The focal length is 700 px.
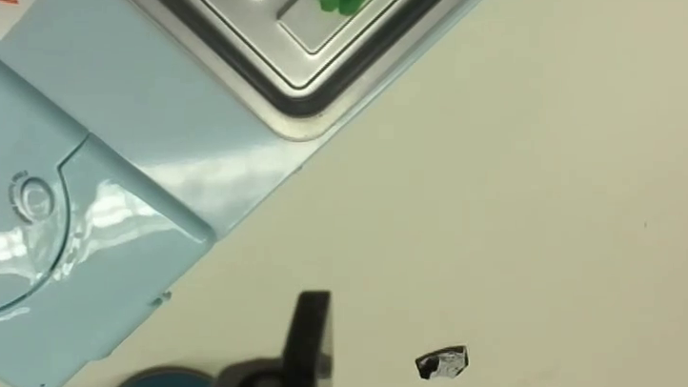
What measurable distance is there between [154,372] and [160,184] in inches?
14.27

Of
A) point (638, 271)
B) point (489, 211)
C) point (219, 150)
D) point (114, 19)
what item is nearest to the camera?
point (114, 19)

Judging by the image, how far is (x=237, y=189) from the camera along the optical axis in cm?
34.2

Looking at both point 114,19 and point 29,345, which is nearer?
point 114,19

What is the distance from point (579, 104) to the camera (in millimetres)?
582

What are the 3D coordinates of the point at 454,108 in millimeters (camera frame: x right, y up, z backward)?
(89, 69, -566)

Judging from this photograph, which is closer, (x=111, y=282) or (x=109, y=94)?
(x=109, y=94)

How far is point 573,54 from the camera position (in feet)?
1.843

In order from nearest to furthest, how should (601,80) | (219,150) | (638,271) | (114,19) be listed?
(114,19)
(219,150)
(601,80)
(638,271)

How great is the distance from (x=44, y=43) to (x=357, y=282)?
38.7cm

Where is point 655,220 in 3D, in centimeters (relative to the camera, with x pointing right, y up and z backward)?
(29.7, -2.6, -65.3)

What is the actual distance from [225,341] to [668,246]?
436 mm

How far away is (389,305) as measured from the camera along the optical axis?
65.0cm

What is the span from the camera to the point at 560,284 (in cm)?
67.2

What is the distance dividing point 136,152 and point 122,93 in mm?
28

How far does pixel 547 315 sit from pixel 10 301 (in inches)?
19.89

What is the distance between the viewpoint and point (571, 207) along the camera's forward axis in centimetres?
63.0

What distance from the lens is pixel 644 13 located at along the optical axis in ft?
1.821

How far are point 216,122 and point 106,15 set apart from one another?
2.49 inches

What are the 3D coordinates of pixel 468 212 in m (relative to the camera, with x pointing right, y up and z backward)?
(0.111, -0.017, -0.615)

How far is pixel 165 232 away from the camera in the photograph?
0.341 metres

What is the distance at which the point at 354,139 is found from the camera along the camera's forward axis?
56.8 centimetres

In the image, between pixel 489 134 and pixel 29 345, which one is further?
pixel 489 134
